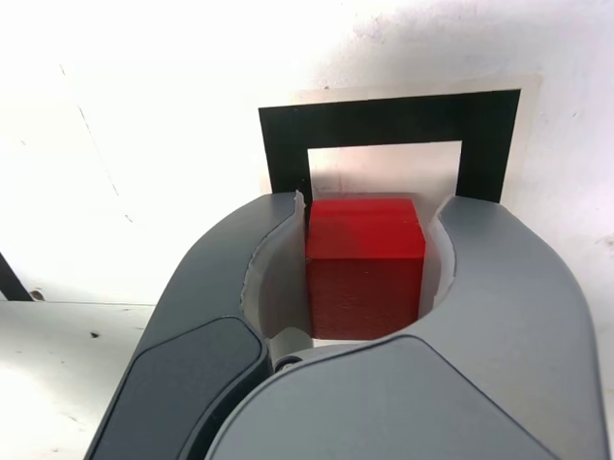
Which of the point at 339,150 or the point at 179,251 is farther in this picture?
the point at 179,251

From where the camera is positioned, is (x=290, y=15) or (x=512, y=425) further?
(x=290, y=15)

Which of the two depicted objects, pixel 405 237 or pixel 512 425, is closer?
pixel 512 425

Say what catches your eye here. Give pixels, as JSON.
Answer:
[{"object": "red cube", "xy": [364, 264]}]

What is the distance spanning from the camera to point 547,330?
0.067 meters

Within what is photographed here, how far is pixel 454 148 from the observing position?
0.490ft

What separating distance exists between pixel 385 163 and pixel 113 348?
0.716ft

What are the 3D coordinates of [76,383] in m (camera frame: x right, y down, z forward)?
(-0.176, 0.117, 0.285)

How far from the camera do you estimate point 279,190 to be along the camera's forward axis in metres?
0.170

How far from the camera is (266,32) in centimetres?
13.5

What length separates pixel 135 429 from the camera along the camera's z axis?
62mm

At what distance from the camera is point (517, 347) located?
0.211 feet

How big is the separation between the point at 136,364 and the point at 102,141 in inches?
5.16

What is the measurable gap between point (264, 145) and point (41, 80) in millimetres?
98

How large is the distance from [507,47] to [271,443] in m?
0.140

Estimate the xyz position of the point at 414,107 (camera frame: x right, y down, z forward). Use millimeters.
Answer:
(41, -46, 143)

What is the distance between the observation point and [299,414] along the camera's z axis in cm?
5.7

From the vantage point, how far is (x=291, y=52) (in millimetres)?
138
